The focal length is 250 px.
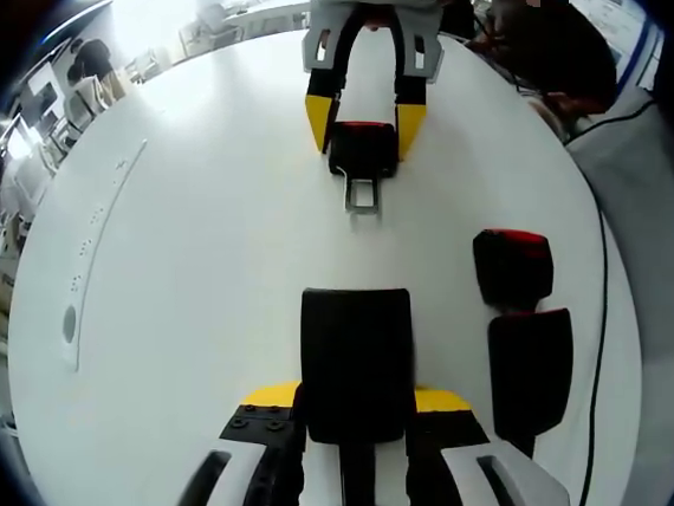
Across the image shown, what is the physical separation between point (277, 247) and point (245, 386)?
8.9 centimetres

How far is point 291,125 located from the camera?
21.6cm

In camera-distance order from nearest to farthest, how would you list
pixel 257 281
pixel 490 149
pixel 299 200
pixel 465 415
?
1. pixel 465 415
2. pixel 257 281
3. pixel 299 200
4. pixel 490 149

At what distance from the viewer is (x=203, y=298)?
147 millimetres

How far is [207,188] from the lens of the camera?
188 millimetres

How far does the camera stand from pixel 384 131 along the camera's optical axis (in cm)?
17.0

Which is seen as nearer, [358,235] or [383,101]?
[358,235]

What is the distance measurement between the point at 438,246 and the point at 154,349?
209 millimetres

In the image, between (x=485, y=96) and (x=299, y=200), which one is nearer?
(x=299, y=200)

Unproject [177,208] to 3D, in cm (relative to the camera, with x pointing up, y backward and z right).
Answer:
(4.0, -18.2, -13.7)

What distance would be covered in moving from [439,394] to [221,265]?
0.485ft

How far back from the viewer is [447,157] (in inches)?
7.46

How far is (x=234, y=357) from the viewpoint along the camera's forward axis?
13.0cm

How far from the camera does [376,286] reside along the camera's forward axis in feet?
0.474

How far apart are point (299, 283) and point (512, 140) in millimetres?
265

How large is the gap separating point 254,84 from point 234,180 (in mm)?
192

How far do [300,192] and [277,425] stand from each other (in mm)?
150

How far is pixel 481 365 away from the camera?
0.390 ft

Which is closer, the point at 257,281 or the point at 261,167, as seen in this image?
the point at 257,281

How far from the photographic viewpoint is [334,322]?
10.3cm

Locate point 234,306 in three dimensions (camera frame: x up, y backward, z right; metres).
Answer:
(-0.033, -0.144, -0.064)

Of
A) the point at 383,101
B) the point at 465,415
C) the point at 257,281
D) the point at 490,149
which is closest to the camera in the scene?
the point at 465,415

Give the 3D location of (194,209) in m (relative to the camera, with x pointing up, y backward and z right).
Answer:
(0.036, -0.180, -0.117)
